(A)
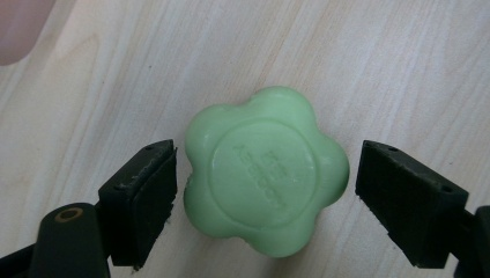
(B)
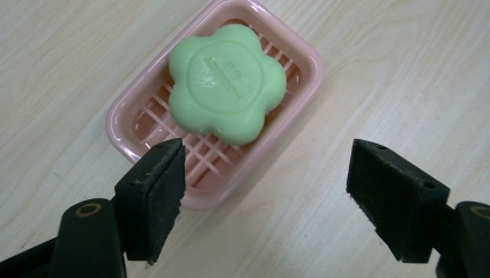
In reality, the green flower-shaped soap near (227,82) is 0.058 m wide.
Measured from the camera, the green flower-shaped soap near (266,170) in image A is 0.088 m away.
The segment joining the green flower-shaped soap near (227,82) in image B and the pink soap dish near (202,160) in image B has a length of 0.055 m.
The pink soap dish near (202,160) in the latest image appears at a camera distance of 0.158 m.
